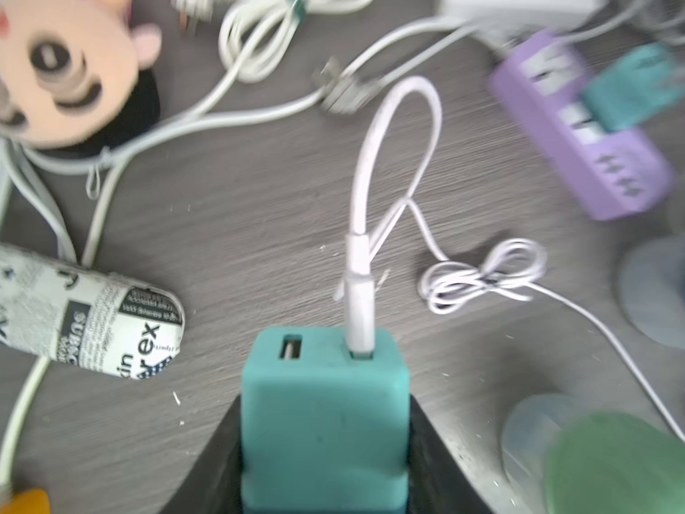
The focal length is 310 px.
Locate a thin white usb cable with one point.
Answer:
(362, 281)

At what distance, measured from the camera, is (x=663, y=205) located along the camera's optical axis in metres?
0.287

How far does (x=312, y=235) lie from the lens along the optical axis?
25.5 centimetres

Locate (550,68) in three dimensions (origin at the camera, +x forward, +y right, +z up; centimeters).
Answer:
(25.4, 16.7, 14.4)

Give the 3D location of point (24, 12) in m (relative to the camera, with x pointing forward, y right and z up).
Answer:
(0.153, -0.181, 0.130)

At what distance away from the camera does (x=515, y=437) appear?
23.8 cm

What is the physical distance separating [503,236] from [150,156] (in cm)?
30.9

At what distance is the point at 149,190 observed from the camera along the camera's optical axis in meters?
0.244

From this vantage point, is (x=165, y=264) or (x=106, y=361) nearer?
(x=106, y=361)

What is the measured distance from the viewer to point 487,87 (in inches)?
11.19

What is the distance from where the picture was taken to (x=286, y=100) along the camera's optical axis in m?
0.264

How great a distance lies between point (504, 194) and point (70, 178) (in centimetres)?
37.2

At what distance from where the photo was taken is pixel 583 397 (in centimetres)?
26.3

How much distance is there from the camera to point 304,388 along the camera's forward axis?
6.7 cm

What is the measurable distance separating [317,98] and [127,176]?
175 mm

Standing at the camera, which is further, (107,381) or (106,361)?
(107,381)

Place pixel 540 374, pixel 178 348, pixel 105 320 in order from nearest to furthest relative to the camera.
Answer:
pixel 105 320, pixel 178 348, pixel 540 374

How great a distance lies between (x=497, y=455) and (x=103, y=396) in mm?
307

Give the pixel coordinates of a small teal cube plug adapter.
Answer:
(324,418)
